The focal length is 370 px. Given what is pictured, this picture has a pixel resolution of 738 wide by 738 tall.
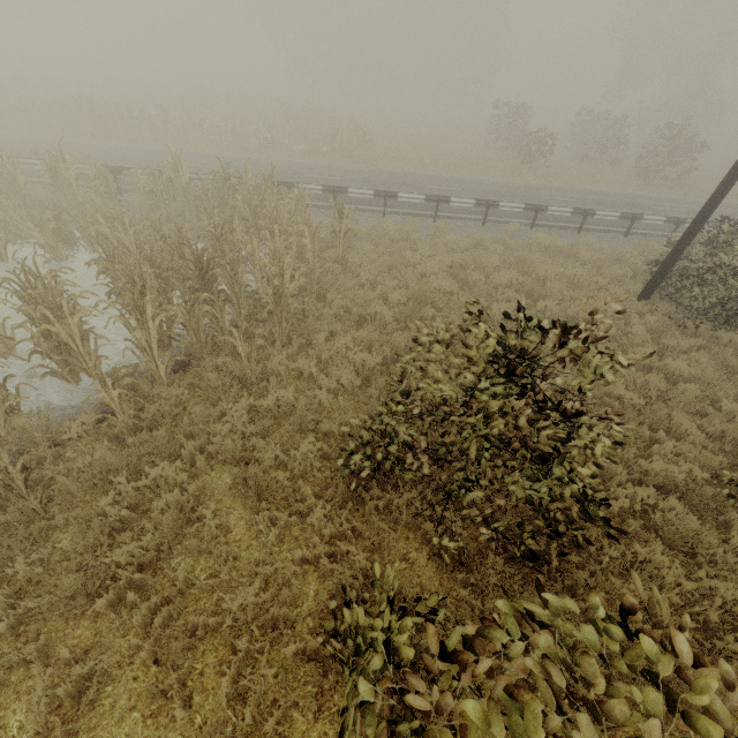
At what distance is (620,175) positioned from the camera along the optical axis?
79.9 ft

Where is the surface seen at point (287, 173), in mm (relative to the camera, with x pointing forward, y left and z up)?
(17438, 3842, 9236)

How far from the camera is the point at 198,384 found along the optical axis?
6727 millimetres

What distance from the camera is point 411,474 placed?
5.00 metres

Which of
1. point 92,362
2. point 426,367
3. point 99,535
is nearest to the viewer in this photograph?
point 426,367

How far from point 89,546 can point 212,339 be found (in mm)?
4418

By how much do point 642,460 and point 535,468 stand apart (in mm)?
3187

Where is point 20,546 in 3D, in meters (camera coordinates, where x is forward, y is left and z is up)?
(4.25, 4.02, -2.04)

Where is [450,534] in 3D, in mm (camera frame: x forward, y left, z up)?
(4879, -1075, -2188)

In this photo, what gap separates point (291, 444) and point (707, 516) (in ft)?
20.9

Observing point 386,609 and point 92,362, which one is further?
point 92,362

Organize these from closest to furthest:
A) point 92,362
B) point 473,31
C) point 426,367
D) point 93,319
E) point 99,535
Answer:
point 426,367 < point 99,535 < point 92,362 < point 93,319 < point 473,31

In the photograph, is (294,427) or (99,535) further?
(294,427)

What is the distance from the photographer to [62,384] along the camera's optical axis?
22.6ft

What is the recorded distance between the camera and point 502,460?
3850 millimetres

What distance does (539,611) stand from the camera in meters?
2.08

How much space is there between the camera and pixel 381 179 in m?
18.2

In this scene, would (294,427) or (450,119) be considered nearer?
(294,427)

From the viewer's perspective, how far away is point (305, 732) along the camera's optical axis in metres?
3.54

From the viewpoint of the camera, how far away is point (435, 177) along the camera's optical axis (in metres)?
19.8
